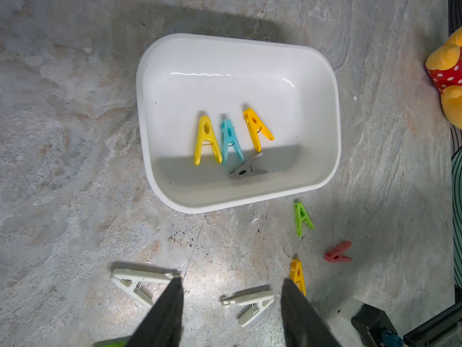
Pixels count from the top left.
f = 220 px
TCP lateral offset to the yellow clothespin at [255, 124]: right by 3 centimetres
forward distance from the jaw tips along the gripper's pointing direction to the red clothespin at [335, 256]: 20 centimetres
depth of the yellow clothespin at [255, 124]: 31 centimetres
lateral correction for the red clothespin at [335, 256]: right
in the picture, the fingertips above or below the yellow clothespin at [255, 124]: below
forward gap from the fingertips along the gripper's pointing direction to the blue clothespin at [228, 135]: 21 centimetres
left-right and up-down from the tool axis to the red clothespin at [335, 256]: right by 17 centimetres and down by 22 centimetres
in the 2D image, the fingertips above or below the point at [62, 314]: above
